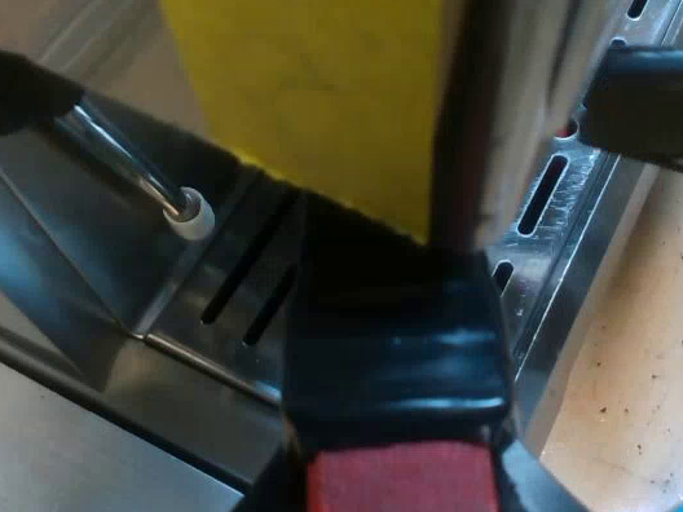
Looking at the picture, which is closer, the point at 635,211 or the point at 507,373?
the point at 507,373

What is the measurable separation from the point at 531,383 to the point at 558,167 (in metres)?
0.082

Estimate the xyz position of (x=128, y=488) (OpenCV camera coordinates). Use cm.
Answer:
(-6.7, 7.3, 24.7)

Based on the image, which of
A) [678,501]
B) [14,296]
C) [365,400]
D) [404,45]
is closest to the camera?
[404,45]

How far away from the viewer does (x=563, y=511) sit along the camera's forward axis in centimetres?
8.3

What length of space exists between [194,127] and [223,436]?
17.7 centimetres

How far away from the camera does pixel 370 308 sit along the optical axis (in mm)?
93

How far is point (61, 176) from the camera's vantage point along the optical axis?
202 millimetres

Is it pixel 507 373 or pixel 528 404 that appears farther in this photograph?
pixel 528 404

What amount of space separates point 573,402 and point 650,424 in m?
0.029

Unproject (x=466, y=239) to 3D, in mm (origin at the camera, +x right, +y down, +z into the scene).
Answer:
(13, -2, 79)

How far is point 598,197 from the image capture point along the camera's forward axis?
27.5 cm

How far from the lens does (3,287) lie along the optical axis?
205 mm

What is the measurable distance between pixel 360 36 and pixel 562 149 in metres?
0.238

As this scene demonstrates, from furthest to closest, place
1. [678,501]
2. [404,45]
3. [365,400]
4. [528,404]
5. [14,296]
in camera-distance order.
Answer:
[678,501], [528,404], [14,296], [365,400], [404,45]

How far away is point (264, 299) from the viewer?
262mm

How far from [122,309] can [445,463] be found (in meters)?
0.183

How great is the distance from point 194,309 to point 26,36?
0.177m

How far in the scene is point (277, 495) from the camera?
0.294 ft

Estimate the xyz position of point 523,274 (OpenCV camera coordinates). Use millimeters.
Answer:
(61, 6, 262)

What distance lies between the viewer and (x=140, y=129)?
22.0 cm

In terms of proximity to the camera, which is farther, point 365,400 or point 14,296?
point 14,296

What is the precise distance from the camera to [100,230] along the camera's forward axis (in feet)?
0.741
